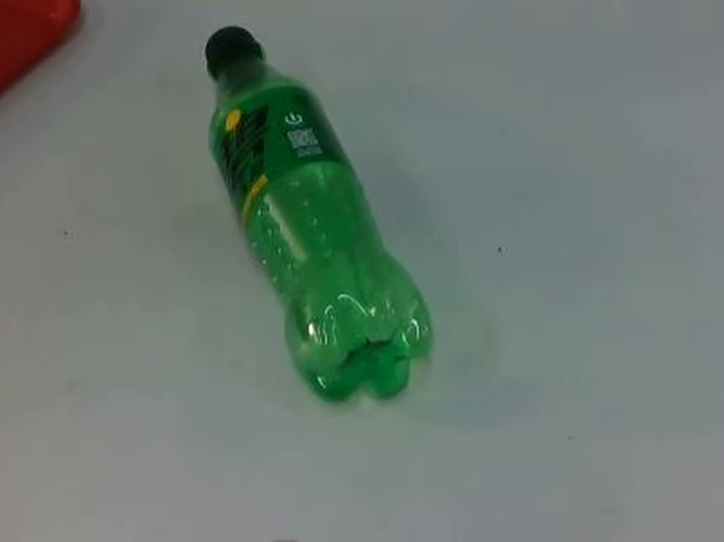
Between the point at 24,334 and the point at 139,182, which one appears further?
the point at 139,182

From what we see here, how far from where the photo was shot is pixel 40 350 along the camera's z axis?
50.2cm

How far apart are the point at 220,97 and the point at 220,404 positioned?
6.57 inches

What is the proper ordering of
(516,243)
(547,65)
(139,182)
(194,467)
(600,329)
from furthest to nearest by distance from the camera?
(547,65)
(139,182)
(516,243)
(600,329)
(194,467)

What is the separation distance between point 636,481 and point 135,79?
0.368m

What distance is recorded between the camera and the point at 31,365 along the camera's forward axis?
1.628ft

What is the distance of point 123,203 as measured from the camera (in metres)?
0.565

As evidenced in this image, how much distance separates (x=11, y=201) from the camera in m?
0.571

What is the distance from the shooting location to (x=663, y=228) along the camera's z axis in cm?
52.9

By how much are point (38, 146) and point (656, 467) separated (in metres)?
0.366

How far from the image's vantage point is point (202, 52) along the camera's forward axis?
0.649 m

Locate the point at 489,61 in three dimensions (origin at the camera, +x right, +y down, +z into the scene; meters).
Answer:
(0.072, -0.118, 0.626)

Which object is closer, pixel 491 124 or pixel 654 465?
pixel 654 465

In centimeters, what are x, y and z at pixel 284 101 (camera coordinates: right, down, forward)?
(-3.6, -7.9, 51.6)

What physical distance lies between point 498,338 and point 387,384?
0.192ft

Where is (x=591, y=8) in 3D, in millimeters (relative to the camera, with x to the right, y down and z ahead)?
(135, -155, 654)

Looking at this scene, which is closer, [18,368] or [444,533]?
[444,533]

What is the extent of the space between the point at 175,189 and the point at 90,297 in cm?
7.9

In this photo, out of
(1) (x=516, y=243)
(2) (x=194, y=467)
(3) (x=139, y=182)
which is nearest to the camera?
(2) (x=194, y=467)

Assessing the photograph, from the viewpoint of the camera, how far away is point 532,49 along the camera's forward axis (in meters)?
0.631

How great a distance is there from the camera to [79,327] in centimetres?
50.9

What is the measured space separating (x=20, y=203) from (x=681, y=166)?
338 millimetres

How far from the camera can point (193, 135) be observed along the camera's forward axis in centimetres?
59.9
